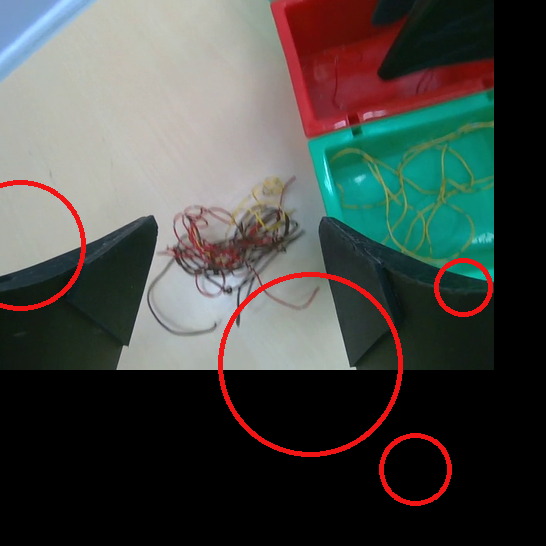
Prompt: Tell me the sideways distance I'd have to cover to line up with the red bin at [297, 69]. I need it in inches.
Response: right 1.7 inches

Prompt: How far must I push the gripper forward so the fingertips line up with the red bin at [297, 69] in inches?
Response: approximately 5.1 inches

